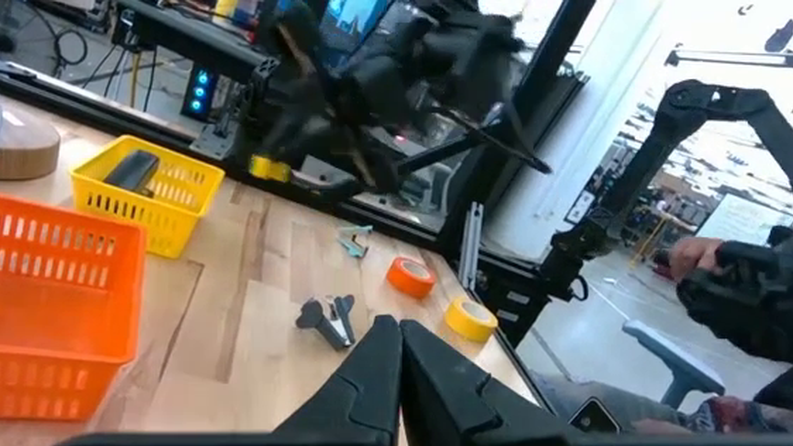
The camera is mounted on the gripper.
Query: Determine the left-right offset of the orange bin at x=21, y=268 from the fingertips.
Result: 24.9 cm left
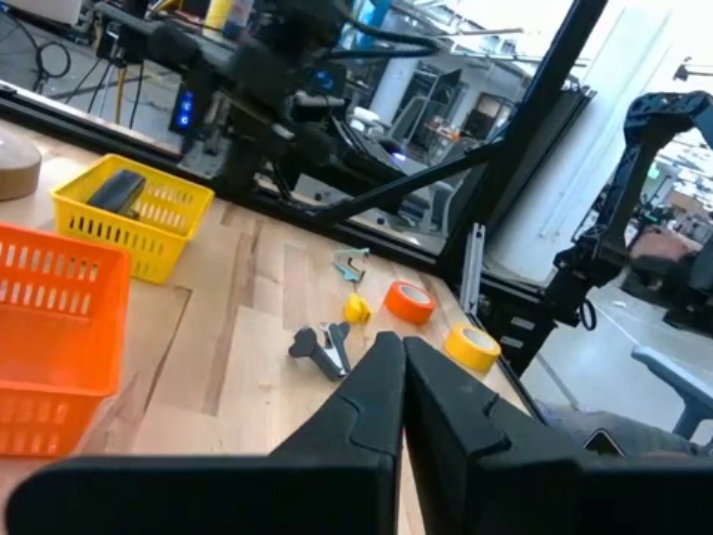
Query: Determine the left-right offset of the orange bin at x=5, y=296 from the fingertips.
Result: 25.0 cm left
